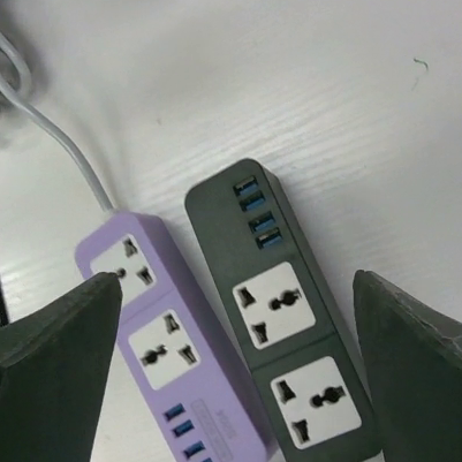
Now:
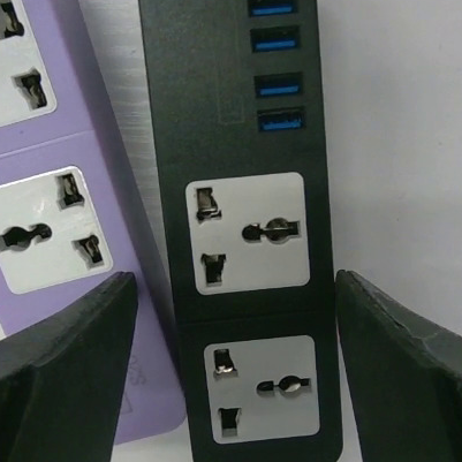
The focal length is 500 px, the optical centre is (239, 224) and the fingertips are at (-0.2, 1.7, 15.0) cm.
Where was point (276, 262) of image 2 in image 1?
[294, 316]
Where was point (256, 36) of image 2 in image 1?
[243, 203]
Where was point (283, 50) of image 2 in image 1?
[259, 204]
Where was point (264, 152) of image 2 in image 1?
[266, 258]
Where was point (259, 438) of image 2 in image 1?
[325, 438]
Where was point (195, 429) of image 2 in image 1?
[283, 444]
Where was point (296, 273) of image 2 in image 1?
[307, 319]
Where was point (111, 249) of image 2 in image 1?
[201, 346]
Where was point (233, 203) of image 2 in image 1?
[259, 291]
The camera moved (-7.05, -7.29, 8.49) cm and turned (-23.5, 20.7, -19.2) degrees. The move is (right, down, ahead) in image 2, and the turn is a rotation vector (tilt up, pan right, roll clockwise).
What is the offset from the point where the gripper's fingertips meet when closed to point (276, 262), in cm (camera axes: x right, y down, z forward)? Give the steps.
In image 1: (294, 316)
Lens distortion: small
With the camera's turn undone = (294, 316) rotated by (23.5, -20.7, 19.2) degrees = (112, 91)
Shift in y = 91 - 262 = -171 px
Pixels from centre = 91 - 224 = -133 px
Depth = (focal length * move down - pixels from centre * move ahead) / shift = (500 * (-7.29) - (-133) * 8.49) / (-171) = (-3645 - (-1129.17)) / (-171) = -2515.83 / (-171) = 14.7 cm
Right of the camera = (x - centre x) * depth / focal length = (276 - 239) * 14.7 / 500 = 1.1 cm
Down from the camera = (y - centre y) * depth / focal length = (262 - 224) * 14.7 / 500 = 1.1 cm
Offset = (right, down, depth) - fingertips = (1.1, 1.1, 14.7) - (-0.2, 1.7, 15.0) = (1.3, -0.6, -0.3) cm
Is that point where the fingertips would close? yes
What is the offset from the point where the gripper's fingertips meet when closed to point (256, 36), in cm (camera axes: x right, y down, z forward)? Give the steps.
In image 1: (243, 203)
Lens distortion: small
With the camera's turn undone = (243, 203) rotated by (23.5, -20.7, 19.2) degrees = (93, -57)
Shift in x = 93 - 256 = -163 px
Pixels from centre = 93 - 239 = -146 px
Depth = (focal length * move right - pixels from centre * move ahead) / shift = (500 * (-7.05) - (-146) * 8.49) / (-163) = (-3525 - (-1239.54)) / (-163) = -2285.46 / (-163) = 14.0 cm
Right of the camera = (x - centre x) * depth / focal length = (256 - 239) * 14.0 / 500 = 0.5 cm
Down from the camera = (y - centre y) * depth / focal length = (36 - 224) * 14.0 / 500 = -5.3 cm
Offset = (right, down, depth) - fingertips = (0.5, -5.3, 14.0) - (-0.2, 1.7, 15.0) = (0.7, -7.0, -1.0) cm
Is that point where the fingertips would close? no
